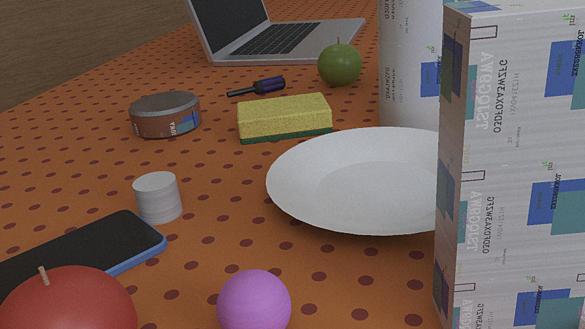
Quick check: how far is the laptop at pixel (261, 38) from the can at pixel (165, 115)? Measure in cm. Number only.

46.3

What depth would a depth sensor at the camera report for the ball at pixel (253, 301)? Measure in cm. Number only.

26.3

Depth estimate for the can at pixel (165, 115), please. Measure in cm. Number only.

56.8

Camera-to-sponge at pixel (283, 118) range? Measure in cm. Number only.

53.7

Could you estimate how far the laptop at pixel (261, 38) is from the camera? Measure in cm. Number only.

98.1

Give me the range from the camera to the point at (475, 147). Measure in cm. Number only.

21.6

